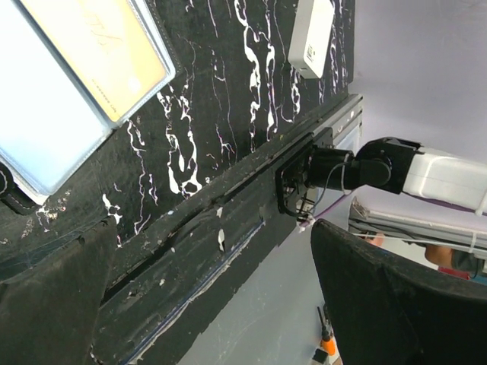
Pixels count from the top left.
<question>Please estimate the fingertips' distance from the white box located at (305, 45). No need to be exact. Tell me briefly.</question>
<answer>approx 34 centimeters</answer>
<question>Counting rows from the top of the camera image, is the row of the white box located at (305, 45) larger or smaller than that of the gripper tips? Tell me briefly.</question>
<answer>The row number is smaller for the white box located at (305, 45).</answer>
